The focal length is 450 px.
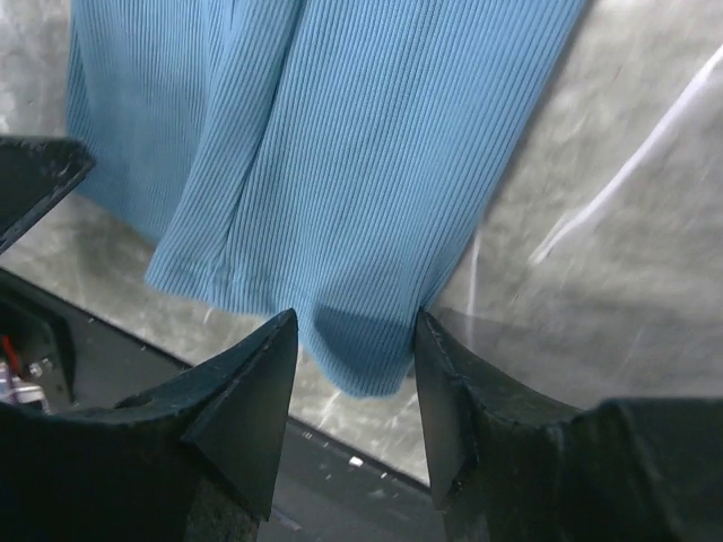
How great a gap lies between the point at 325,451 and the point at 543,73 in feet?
0.558

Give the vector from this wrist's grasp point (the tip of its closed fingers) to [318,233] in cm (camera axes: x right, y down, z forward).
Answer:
(-1.3, -3.1, 0.2)

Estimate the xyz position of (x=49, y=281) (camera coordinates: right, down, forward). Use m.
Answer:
(-0.202, 0.008, 0.276)

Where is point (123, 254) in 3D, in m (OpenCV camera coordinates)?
(-0.126, -0.007, 0.225)

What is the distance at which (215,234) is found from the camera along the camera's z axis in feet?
0.517

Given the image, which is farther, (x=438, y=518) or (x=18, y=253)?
(x=18, y=253)

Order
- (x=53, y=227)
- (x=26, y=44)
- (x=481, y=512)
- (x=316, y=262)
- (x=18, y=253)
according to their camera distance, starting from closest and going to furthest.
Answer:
(x=481, y=512), (x=316, y=262), (x=26, y=44), (x=53, y=227), (x=18, y=253)

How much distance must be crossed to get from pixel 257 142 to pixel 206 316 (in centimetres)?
9.9

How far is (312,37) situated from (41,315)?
26.6 cm

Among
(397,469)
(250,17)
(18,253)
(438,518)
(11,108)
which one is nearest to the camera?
(438,518)

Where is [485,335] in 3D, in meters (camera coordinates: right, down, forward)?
(0.036, 0.021, 0.141)

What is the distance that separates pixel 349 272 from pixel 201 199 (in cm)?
5.7

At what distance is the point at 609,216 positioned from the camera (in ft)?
0.366

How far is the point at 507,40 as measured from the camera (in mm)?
106

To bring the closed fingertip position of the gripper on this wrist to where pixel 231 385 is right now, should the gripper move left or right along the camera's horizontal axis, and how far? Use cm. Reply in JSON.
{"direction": "left", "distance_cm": 2.2}

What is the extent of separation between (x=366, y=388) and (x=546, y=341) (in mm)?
64

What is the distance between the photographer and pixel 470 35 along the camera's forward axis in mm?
110

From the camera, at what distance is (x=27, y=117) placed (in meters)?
0.223

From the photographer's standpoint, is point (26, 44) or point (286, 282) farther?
point (26, 44)

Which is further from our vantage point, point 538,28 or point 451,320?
point 451,320

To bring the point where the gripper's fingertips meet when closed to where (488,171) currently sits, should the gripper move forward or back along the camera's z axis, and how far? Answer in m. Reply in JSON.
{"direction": "back", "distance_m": 0.031}

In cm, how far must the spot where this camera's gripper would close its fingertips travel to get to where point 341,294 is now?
1.1

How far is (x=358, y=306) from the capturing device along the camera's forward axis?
0.151 m

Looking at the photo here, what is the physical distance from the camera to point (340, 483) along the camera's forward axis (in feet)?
0.658

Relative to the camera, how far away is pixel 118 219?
0.216 metres

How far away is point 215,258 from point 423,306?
0.077 metres

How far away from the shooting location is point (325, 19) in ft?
0.408
